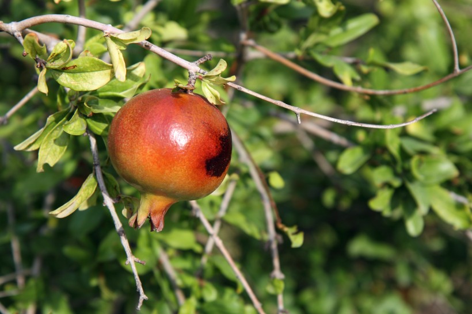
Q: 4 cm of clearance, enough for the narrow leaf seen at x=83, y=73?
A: yes
